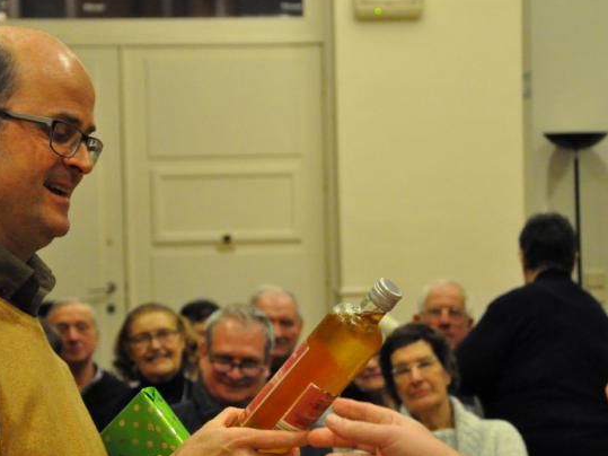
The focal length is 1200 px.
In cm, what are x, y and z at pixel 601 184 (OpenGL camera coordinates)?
(171, 25, -686)

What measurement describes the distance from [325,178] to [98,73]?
1.42m

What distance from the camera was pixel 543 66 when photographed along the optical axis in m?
6.90

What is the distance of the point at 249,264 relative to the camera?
6929mm

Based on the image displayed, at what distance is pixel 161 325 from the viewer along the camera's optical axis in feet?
15.4

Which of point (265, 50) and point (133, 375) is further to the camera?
point (265, 50)

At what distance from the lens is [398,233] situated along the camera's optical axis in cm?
663

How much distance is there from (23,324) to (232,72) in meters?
5.53

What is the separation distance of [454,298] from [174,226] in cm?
218

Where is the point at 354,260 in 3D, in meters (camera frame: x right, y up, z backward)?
(0.28, -0.18, -6.62)

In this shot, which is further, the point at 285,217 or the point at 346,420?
the point at 285,217

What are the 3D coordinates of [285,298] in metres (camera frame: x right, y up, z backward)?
(-0.08, -0.31, -5.34)

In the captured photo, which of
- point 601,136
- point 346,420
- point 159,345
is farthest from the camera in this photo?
point 601,136

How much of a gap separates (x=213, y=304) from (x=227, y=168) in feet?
4.36

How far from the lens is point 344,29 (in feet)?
21.7

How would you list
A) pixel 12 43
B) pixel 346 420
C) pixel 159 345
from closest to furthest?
pixel 346 420
pixel 12 43
pixel 159 345

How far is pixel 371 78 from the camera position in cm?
663

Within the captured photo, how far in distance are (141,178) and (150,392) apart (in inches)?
210

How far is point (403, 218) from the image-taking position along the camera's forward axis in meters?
6.63

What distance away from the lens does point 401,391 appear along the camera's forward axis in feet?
12.3

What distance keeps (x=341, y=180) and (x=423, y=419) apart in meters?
3.07

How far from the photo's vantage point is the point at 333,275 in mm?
6874
